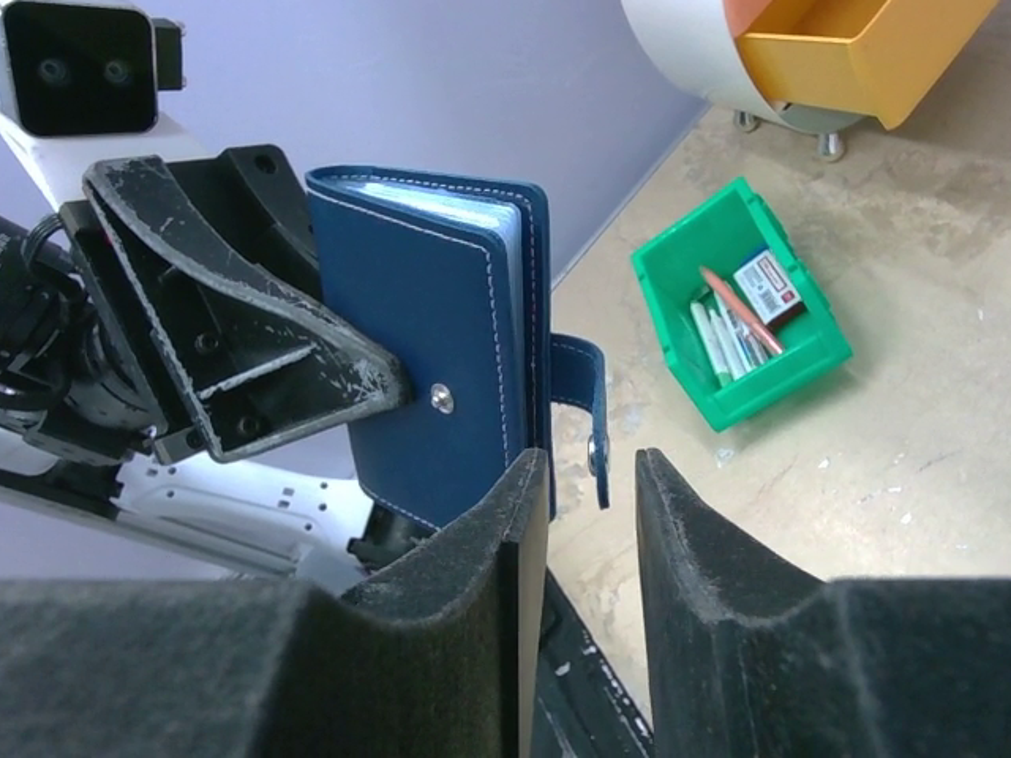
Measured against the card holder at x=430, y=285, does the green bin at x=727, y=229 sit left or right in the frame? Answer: Right
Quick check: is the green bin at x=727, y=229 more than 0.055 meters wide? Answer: Yes
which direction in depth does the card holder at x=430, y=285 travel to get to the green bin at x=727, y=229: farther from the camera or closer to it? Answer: Farther
